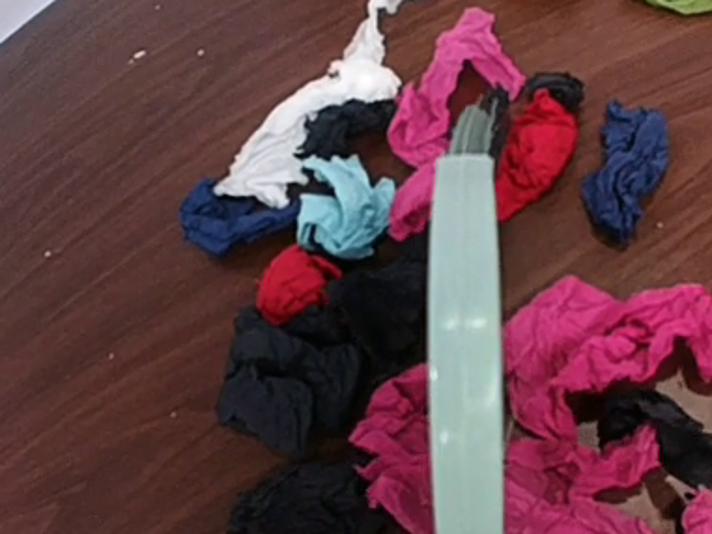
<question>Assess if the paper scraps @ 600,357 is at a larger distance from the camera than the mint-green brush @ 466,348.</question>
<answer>yes</answer>
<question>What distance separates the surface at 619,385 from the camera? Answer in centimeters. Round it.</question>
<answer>about 19 cm</answer>
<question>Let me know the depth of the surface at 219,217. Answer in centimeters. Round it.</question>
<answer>about 28 cm</answer>
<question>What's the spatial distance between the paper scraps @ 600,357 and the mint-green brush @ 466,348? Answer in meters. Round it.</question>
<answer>about 0.12 m</answer>
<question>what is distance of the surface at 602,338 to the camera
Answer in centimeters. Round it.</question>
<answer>about 18 cm</answer>
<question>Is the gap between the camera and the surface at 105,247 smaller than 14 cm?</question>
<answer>no</answer>
